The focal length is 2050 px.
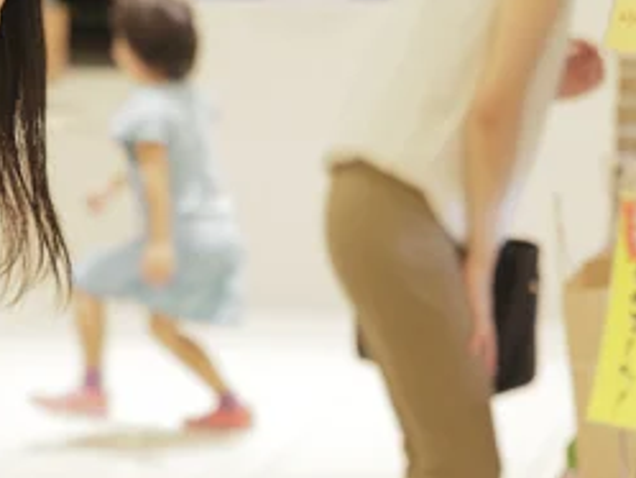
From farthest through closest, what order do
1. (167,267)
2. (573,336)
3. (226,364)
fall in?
(226,364) → (167,267) → (573,336)

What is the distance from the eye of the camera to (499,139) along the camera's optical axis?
3639 mm

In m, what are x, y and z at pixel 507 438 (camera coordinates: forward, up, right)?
(6.67, -0.65, 0.62)

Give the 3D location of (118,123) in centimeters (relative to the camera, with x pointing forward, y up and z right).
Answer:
(681, 38, -66)

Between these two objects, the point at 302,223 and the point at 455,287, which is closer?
the point at 455,287

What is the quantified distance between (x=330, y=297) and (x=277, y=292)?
0.81 feet

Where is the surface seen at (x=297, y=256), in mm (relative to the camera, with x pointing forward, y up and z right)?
(8964, -78, -89)

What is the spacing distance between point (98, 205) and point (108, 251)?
359 millimetres

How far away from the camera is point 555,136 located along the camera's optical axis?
8.54 metres

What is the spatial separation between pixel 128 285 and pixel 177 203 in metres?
0.32

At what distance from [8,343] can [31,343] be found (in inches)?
3.7

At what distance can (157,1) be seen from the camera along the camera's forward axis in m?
6.82

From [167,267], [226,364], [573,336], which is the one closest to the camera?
[573,336]

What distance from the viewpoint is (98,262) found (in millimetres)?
6929

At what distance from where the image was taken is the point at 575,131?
336 inches

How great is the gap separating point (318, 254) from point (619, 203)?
5.96 m

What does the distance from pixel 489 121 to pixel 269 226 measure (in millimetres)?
5377

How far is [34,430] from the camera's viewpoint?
687 centimetres

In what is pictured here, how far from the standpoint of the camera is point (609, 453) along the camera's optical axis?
3.26 metres

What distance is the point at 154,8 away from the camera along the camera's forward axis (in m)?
6.80

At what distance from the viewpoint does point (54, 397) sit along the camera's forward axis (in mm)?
7040

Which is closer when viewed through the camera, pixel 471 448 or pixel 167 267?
pixel 471 448

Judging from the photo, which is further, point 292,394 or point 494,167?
point 292,394
